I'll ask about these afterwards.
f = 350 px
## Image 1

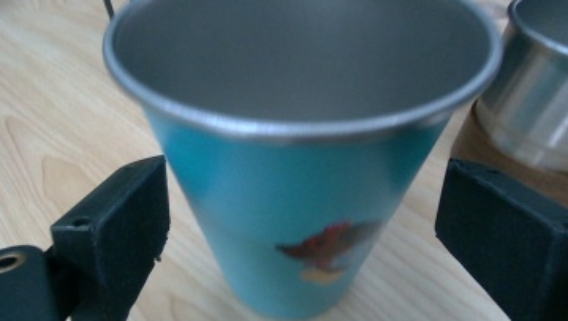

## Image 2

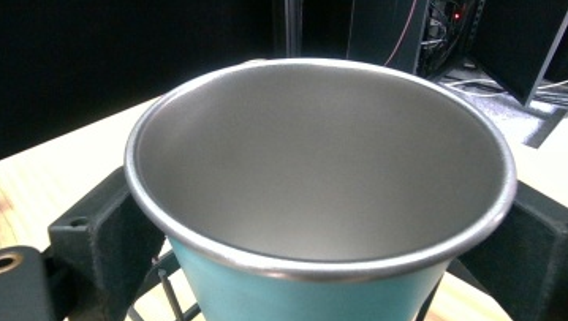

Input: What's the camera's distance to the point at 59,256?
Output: 0.062m.
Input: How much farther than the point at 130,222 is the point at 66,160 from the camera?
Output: 0.272m.
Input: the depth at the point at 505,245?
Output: 0.075m.
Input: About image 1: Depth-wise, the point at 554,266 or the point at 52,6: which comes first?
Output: The point at 554,266.
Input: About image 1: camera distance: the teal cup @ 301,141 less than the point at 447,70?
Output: Yes.
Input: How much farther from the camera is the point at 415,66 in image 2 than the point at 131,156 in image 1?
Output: 1.245m.
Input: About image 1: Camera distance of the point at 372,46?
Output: 0.118m.
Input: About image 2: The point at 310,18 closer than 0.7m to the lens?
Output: No.
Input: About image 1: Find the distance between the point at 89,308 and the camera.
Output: 0.063m.
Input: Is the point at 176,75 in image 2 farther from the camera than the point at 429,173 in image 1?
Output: Yes.
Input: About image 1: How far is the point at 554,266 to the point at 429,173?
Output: 0.139m.
